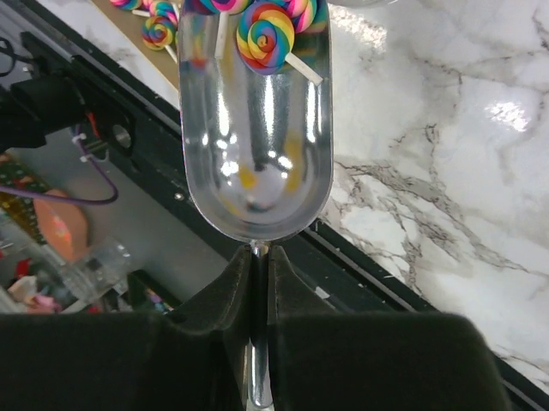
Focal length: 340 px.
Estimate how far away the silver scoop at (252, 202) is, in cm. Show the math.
True span ≈ 5.1 cm
Edges: (196, 205), (325, 200)
Span in the image = sqrt((325 - 196)^2 + (205 - 200)^2) = 129 px
Depth = focal length * true span / span in the image = 340 * 5.1 / 129 = 13.4 cm
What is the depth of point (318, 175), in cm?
13.2
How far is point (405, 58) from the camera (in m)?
0.20
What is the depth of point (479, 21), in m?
0.17
